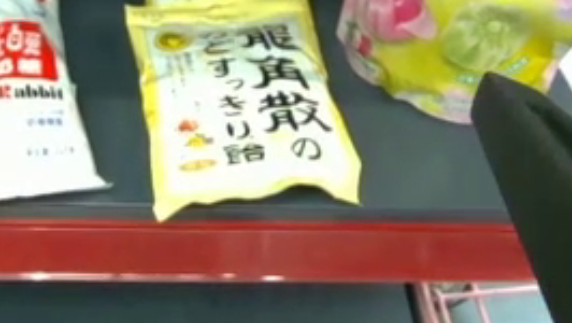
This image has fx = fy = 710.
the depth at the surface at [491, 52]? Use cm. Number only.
40.8
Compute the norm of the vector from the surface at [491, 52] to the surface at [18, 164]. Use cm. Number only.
25.8
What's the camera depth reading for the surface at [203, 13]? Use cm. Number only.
44.9
